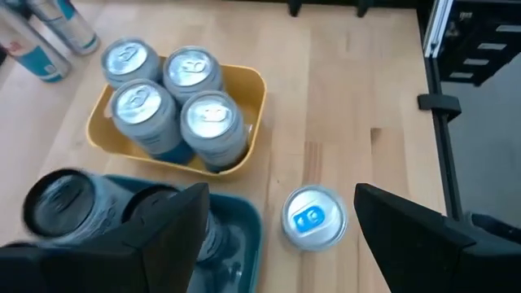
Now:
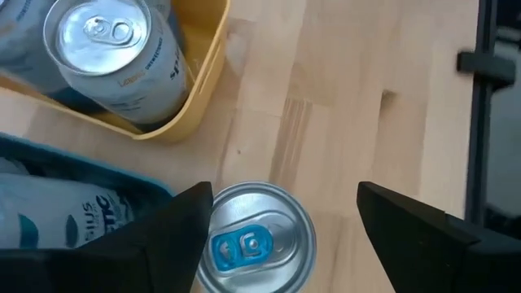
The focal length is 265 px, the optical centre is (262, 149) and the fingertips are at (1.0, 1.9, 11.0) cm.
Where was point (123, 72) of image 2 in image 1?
[223, 135]
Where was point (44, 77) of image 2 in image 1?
[163, 144]
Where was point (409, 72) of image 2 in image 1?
[386, 113]
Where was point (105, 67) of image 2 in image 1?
[213, 133]
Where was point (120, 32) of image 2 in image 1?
[219, 115]
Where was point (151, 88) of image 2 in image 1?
[233, 143]
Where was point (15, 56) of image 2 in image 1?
[156, 134]
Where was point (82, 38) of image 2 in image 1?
[199, 120]
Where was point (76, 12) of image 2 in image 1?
[195, 107]
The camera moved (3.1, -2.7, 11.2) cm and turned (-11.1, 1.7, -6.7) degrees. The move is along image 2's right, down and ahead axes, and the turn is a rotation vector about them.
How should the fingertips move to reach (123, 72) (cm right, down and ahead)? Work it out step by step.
In image 1: (223, 135)
Lens distortion: small
Without the rotation = (223, 135) rotated by (11.1, -1.7, 6.7) degrees = (219, 77)
Shift in x = 219 - 123 = 96 px
Pixels from centre = 219 - 262 = -43 px
Depth = (focal length * move right - pixels from centre * move ahead) / shift = (265 * 3.1 - (-43) * 11.2) / 96 = (821.5 - (-481.6)) / 96 = 1303.1 / 96 = 13.6 cm
Right of the camera = (x - centre x) * depth / focal length = (123 - 262) * 13.6 / 265 = -7.1 cm
Down from the camera = (y - centre y) * depth / focal length = (72 - 149) * 13.6 / 265 = -4.0 cm
Offset = (right, down, depth) - fingertips = (-7.1, -4.0, 13.6) - (1.0, 1.9, 11.0) = (-8.1, -5.9, 2.6) cm
Is that point where the fingertips would close? no
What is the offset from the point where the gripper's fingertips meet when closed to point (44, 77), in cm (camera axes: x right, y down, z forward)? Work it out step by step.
In image 1: (163, 144)
Lens distortion: small
Without the rotation = (163, 144) rotated by (11.1, -1.7, 6.7) degrees = (155, 79)
Shift in x = 155 - 44 = 111 px
Pixels from centre = 155 - 262 = -107 px
Depth = (focal length * move right - pixels from centre * move ahead) / shift = (265 * 3.1 - (-107) * 11.2) / 111 = (821.5 - (-1198.4)) / 111 = 2019.9 / 111 = 18.2 cm
Right of the camera ≈ -15.2 cm
Down from the camera ≈ -5.0 cm
Offset = (right, down, depth) - fingertips = (-15.2, -5.0, 18.2) - (1.0, 1.9, 11.0) = (-16.2, -6.9, 7.2) cm
Is that point where the fingertips would close? no
